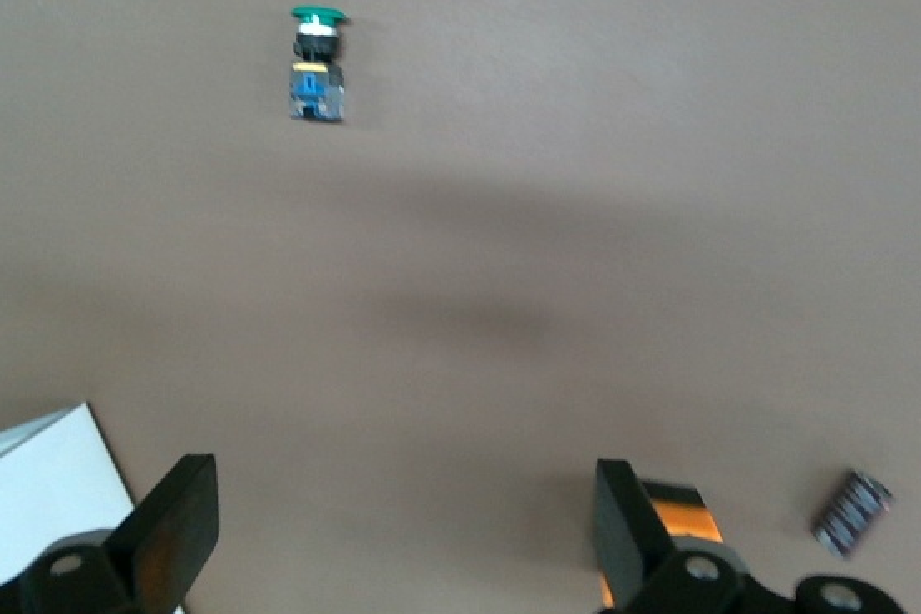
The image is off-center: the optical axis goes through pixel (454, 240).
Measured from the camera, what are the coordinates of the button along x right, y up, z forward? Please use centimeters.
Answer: [-9.9, 12.5, 45.6]
